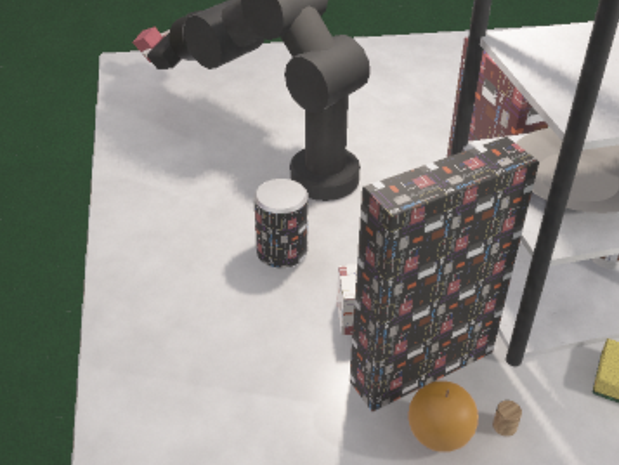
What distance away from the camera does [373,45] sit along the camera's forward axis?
1.617 meters

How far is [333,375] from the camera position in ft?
3.201

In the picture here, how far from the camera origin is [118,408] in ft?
3.080

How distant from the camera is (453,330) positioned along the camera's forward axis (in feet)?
3.011

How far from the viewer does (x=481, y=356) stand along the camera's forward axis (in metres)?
0.993

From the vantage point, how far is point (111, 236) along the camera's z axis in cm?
116.5

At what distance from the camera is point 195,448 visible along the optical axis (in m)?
0.898

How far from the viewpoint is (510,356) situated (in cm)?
97.9
